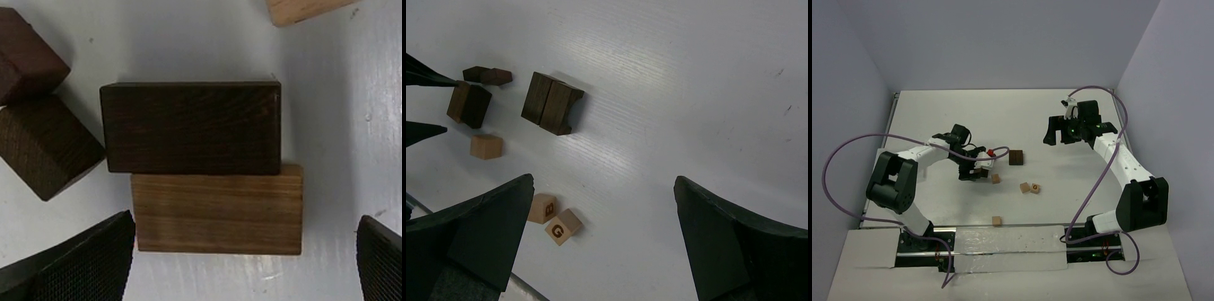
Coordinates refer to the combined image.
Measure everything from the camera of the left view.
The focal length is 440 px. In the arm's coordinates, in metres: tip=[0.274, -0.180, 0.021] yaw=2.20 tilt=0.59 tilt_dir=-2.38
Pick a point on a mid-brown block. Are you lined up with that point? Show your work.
Mid-brown block: at (217, 212)
Going straight down, the gripper lands at: (243, 221)
Error right in the image ≈ -0.009 m
Error up in the image ≈ 0.003 m
Image right, in the arm's axes = (cos(yaw), sin(yaw)) = (cos(2.20), sin(2.20)) = (-0.589, 0.808)
Image up, in the arm's axes = (-sin(yaw), cos(yaw)) = (-0.808, -0.589)
Move = error right × image right + error up × image up = -0.009 × (-0.589, 0.808) + 0.003 × (-0.808, -0.589) = (0.003, -0.009) m
New position = tip + move = (0.274, -0.180) + (0.003, -0.009) = (0.277, -0.189) m
Length of the move = √(0.003² + (-0.009)²) = 0.009 m
Lined up (within 0.02 m)? 0.009 < 0.02, so yes
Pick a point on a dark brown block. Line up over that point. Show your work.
Dark brown block: at (190, 127)
Going straight down, the gripper lands at: (243, 221)
Error right in the image ≈ -0.018 m
Error up in the image ≈ 0.032 m
Image right, in the arm's axes = (cos(yaw), sin(yaw)) = (cos(2.20), sin(2.20)) = (-0.589, 0.808)
Image up, in the arm's axes = (-sin(yaw), cos(yaw)) = (-0.808, -0.589)
Move = error right × image right + error up × image up = -0.018 × (-0.589, 0.808) + 0.032 × (-0.808, -0.589) = (-0.015, -0.033) m
New position = tip + move = (0.274, -0.180) + (-0.015, -0.033) = (0.259, -0.213) m
Length of the move = √((-0.015)² + (-0.033)²) = 0.036 m
Lined up before moving (within 0.02 m)? 0.036 ≥ 0.02, so no
